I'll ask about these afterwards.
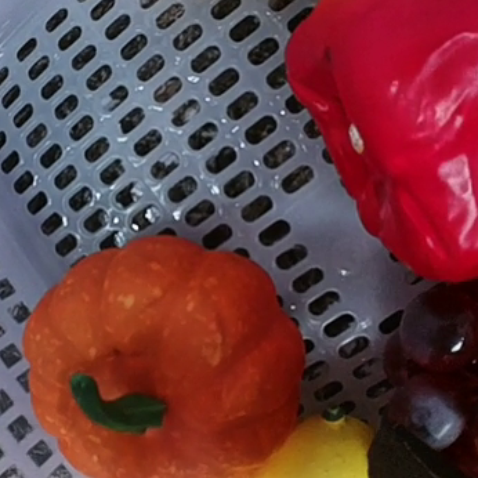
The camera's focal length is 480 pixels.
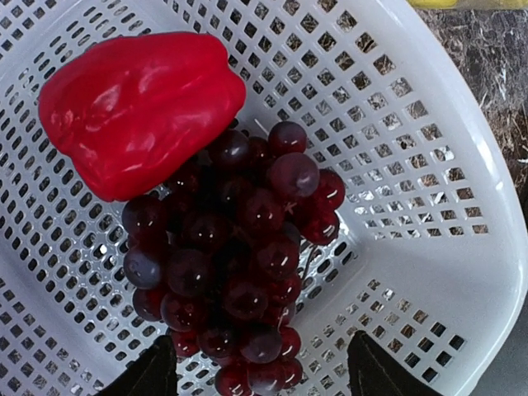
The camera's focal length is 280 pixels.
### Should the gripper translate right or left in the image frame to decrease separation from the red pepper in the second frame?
left

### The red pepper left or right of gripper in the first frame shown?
right

